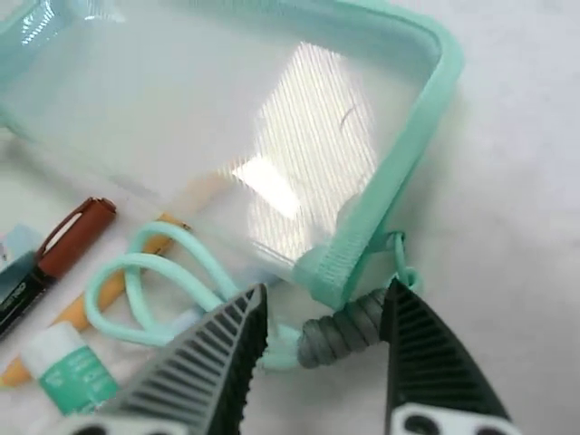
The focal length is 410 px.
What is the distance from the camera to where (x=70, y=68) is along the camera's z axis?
0.783 ft

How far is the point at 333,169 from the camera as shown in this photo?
183 millimetres

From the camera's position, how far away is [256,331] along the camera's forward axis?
4.64 inches

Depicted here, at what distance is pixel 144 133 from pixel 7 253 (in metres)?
0.086

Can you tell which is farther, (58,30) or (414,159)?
(58,30)

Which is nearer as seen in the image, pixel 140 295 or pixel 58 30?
pixel 140 295

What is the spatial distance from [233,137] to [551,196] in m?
0.139

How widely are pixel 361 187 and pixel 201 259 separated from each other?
74mm

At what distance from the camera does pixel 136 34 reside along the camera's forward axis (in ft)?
0.770

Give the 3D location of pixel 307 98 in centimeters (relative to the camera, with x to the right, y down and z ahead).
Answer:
(0.8, -5.8, 19.7)

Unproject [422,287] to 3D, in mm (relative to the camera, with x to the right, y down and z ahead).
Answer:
(51, 27, 159)

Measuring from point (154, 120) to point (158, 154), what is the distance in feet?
0.068

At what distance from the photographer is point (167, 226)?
0.559ft

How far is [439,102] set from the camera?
0.543ft

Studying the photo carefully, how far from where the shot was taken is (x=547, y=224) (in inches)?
6.09

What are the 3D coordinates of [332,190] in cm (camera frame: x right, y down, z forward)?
(1.8, -1.2, 18.0)

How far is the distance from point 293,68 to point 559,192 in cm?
12.9

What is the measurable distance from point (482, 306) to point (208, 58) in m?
0.177

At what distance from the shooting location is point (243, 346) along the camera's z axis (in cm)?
10.3

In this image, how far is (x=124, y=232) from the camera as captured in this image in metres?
0.198

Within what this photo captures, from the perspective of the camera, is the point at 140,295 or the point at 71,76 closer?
the point at 140,295
